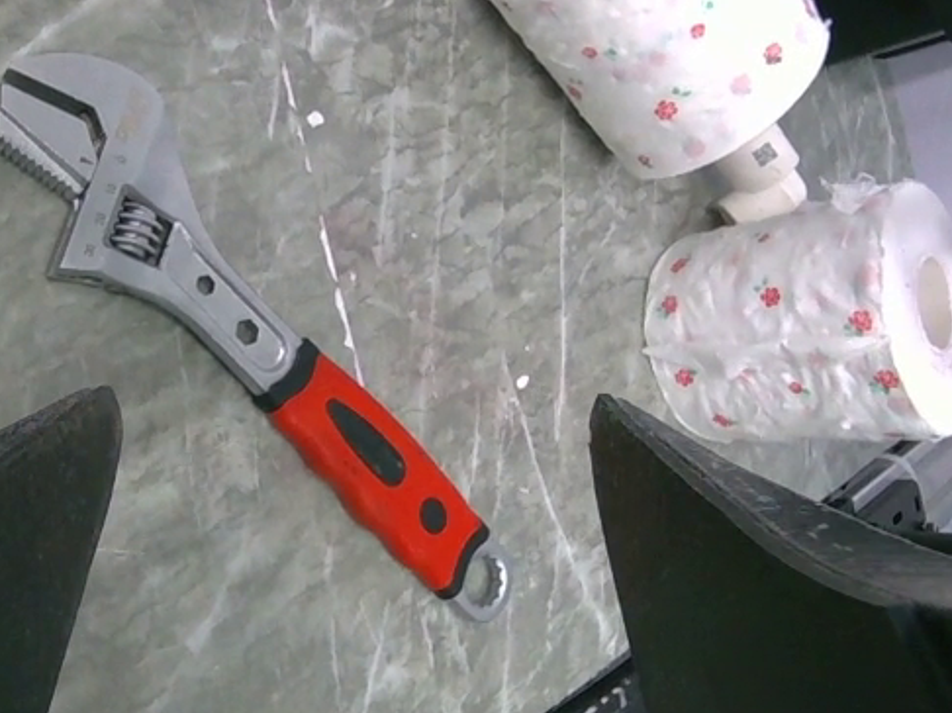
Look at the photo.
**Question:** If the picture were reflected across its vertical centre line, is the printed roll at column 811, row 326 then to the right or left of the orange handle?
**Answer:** left

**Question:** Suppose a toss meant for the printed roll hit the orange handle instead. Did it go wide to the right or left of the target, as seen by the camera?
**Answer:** left

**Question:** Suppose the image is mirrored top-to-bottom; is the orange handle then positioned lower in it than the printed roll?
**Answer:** no

